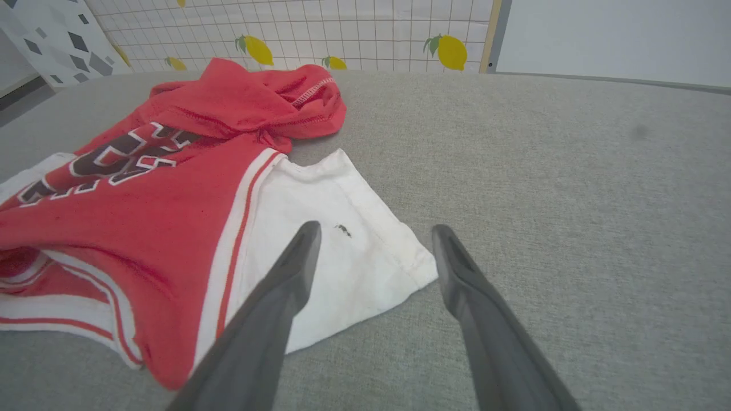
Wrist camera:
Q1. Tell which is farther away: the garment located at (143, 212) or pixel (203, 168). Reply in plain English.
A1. Comparing how far the garment located at (143, 212) and pixel (203, 168) are from the camera, the farther is pixel (203, 168).

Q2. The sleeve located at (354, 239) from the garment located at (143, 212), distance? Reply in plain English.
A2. The real-world distance between the sleeve located at (354, 239) and the garment located at (143, 212) is approximately 129 millimetres.

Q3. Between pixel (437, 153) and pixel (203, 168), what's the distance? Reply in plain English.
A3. The estimated distance from pixel (203, 168) to pixel (437, 153) is 176 millimetres.

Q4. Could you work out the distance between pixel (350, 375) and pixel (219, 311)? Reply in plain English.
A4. Pixel (350, 375) and pixel (219, 311) sit about 75 millimetres from each other.

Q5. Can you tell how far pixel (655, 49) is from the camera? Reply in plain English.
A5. Pixel (655, 49) lies at roughly 786 millimetres from the camera.

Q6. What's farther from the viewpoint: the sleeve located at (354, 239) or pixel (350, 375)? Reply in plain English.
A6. Between the sleeve located at (354, 239) and pixel (350, 375), the greater distance from the camera belongs to the sleeve located at (354, 239).

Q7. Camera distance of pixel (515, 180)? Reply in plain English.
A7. The camera depth at pixel (515, 180) is 205 millimetres.

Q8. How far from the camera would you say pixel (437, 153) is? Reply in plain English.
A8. In this image, the depth of pixel (437, 153) is roughly 229 millimetres.

